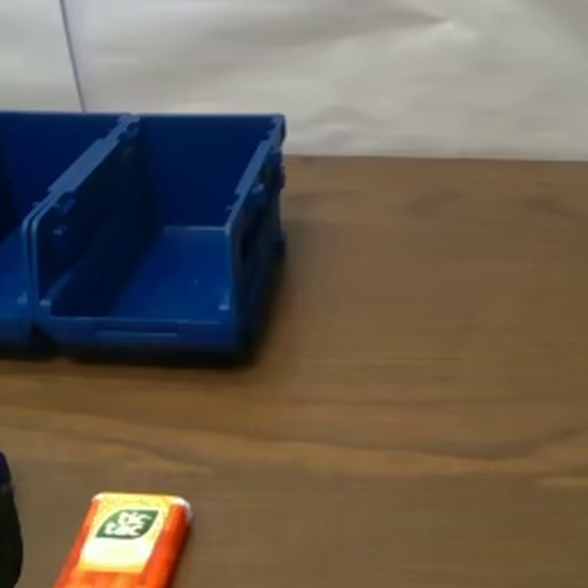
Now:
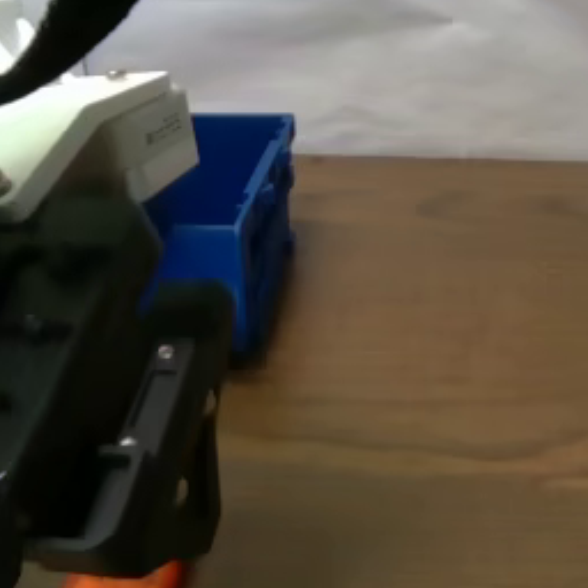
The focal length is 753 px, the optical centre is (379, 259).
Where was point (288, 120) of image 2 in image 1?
[278, 121]
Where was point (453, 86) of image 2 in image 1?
[444, 86]
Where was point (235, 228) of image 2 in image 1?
[226, 229]
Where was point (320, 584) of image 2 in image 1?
[311, 584]
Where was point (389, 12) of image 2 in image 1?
[379, 12]
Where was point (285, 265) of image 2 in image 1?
[276, 265]
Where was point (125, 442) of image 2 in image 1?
moved
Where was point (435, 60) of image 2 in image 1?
[425, 60]
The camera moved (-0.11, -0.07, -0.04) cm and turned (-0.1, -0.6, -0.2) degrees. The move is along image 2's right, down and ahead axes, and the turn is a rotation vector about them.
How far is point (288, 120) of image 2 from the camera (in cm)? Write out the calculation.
Same point in image 1: (278, 121)
Lens distortion: small
With the camera's turn undone = (278, 121) rotated by (0.1, 0.6, 0.2) degrees = (286, 119)
Disparity in x = 286 - 288 = -2 px, too small to triangulate
Depth by eye: about 45.3 cm
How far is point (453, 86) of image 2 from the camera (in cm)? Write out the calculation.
Same point in image 1: (444, 86)
Lens distortion: small
With the camera's turn undone = (444, 86) rotated by (0.1, 0.6, 0.2) degrees = (453, 85)
Disparity in y = 85 - 86 = -1 px, too small to triangulate
Depth by eye: about 58.7 cm
